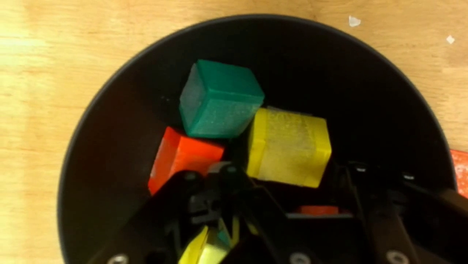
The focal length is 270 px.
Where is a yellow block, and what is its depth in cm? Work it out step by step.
Position in the image: (290, 146)
Opposite edges: (250, 140), (330, 155)
Size in the image = sqrt((330 - 250)**2 + (155 - 140)**2) = 81 px
Actual size ~ 4.3 cm
Depth = focal length * actual size / size in the image = 270 * 4.3 / 81 = 14.3 cm
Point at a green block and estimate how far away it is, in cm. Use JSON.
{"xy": [223, 101], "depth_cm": 12.5}
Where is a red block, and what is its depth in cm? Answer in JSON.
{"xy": [182, 158], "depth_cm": 13.6}
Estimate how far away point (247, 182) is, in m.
0.112
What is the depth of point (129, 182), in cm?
15.1
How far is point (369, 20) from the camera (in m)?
0.170
